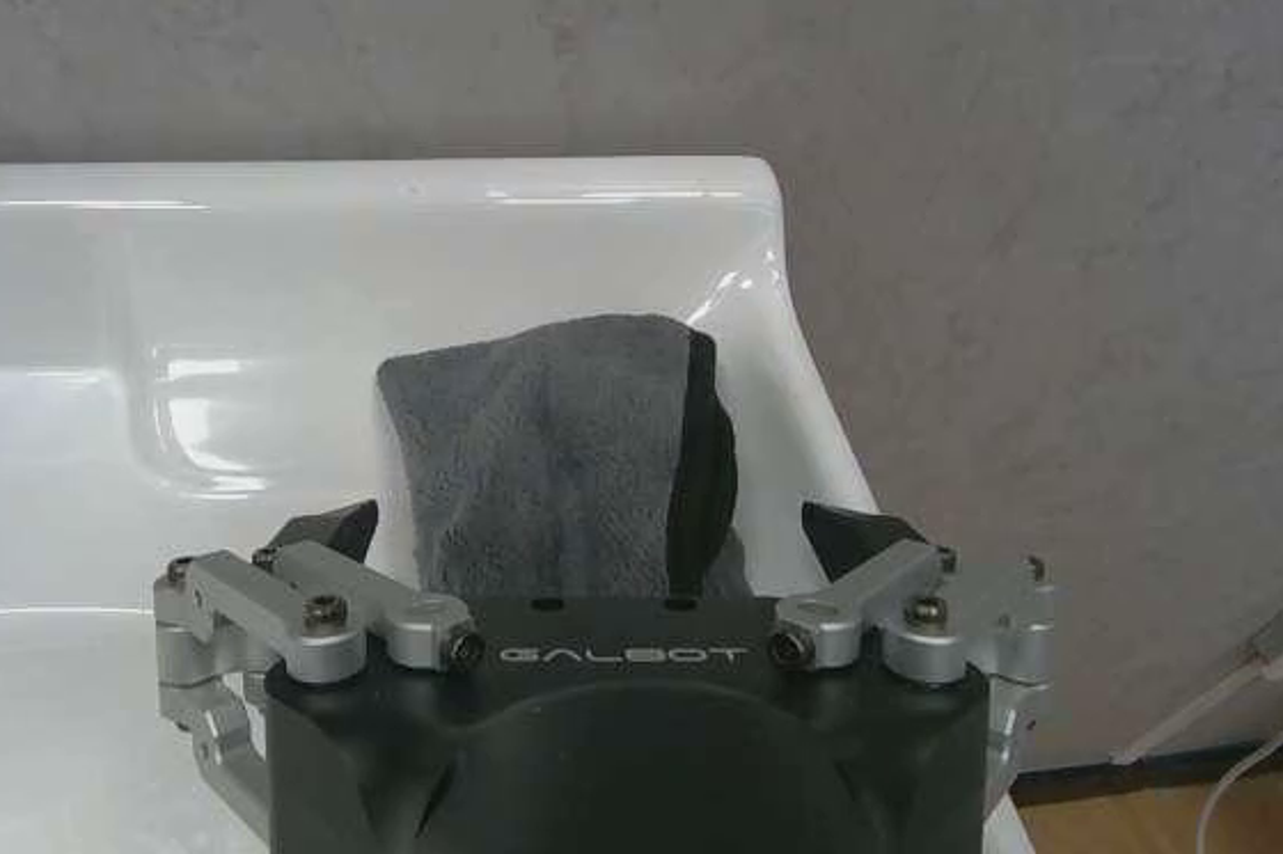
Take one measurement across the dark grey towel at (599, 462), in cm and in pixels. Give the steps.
True size ≈ 8.4 cm
Edge pixels: (409, 481), (731, 449)
Size in the image = √((731 − 409)² + (481 − 449)²) = 324 px
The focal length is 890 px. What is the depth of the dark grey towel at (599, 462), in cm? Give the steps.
Depth = focal length × true size ÷ size in the image = 890 × 8.4 ÷ 324 = 23.1 cm
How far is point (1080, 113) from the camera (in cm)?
33.6
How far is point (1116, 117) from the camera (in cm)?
34.0
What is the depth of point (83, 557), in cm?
26.3
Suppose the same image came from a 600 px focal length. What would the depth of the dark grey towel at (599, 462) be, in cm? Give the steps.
Depth = focal length × true size ÷ size in the image = 600 × 8.4 ÷ 324 = 15.6 cm
